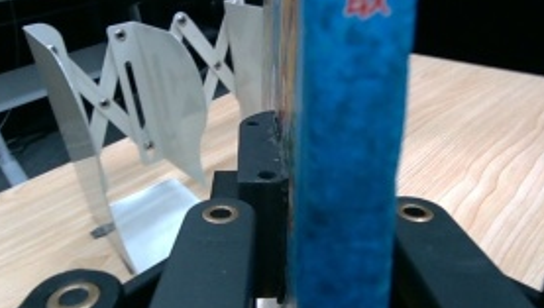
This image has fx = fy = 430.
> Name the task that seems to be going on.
Placing a book in a rack
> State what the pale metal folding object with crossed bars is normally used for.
Holding books upright
> the depth at the point at (69, 187)? [millimetres] Answer in JSON.
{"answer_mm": 438}
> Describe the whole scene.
A black gripper holds an upright blue object, likely a book, with a bit of red marking near the top. Behind it to the left, a pale metal folding rack with crossed bars stands on a light wood-grain table. The background beyond the table is mostly dark.
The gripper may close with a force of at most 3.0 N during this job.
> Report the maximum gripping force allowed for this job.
3.0 N
